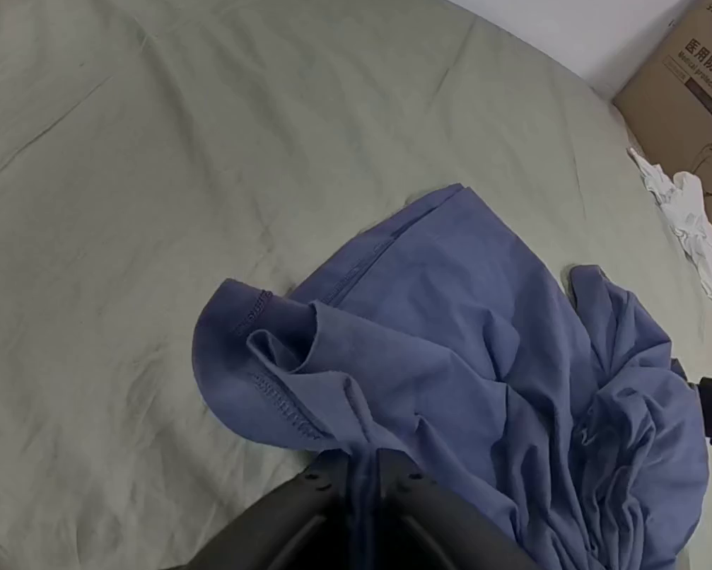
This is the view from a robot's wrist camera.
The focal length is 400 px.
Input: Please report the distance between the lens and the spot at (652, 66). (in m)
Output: 0.786 meters
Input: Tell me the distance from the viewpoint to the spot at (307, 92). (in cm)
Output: 34.0 centimeters
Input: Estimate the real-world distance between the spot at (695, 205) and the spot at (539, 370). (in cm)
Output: 65.6 centimeters
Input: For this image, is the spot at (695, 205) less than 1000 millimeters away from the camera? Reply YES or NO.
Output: YES
